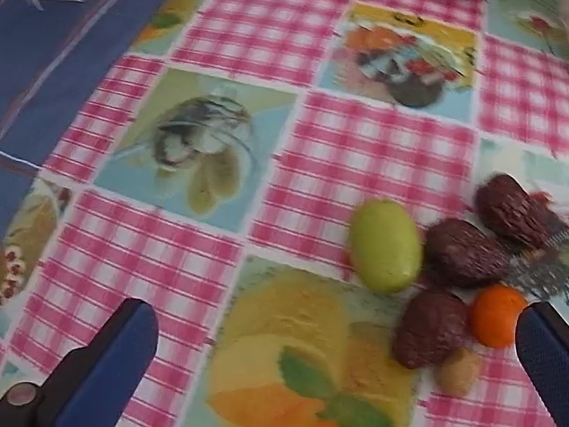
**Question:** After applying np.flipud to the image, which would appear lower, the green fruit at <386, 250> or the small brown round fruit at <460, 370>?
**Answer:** The green fruit.

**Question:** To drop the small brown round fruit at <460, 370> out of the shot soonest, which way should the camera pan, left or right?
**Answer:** Left.

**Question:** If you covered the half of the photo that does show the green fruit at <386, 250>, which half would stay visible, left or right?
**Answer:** Left.

